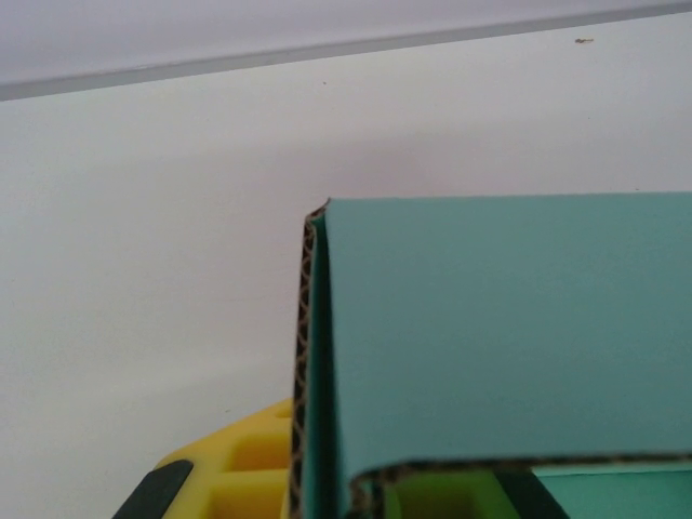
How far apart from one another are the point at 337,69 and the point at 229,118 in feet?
0.374

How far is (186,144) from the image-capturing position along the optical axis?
35.2cm

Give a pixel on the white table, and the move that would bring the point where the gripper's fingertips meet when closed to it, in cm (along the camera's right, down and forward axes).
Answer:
[151, 215], offset (-14.7, -6.8, 22.8)

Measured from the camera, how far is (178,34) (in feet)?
1.326

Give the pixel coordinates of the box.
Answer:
[507,334]

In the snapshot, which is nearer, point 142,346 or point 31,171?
point 142,346

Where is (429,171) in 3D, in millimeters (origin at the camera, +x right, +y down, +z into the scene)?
(72, -73, 349)

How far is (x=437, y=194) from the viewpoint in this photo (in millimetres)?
339

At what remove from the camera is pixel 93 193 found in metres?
0.328

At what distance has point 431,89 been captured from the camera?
39.1cm

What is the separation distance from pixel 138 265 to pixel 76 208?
0.075 meters

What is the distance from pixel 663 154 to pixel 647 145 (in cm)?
1.5

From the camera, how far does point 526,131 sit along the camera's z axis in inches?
14.70

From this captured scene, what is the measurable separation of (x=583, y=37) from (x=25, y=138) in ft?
1.760

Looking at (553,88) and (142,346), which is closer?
(142,346)

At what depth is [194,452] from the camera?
0.067m

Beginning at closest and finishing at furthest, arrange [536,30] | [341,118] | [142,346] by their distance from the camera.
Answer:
1. [142,346]
2. [341,118]
3. [536,30]

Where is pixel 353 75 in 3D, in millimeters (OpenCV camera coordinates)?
(10, -173, 396)

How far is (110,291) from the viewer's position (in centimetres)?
29.3
